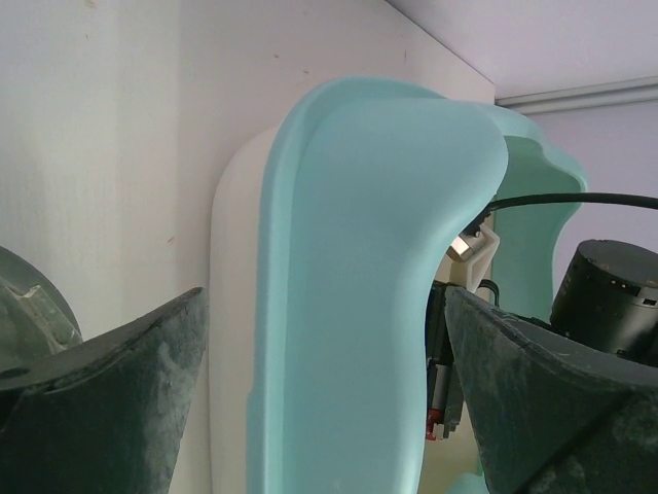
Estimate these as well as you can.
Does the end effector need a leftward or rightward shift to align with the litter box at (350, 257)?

Right.

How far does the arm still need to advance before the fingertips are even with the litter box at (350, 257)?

0.032 m.

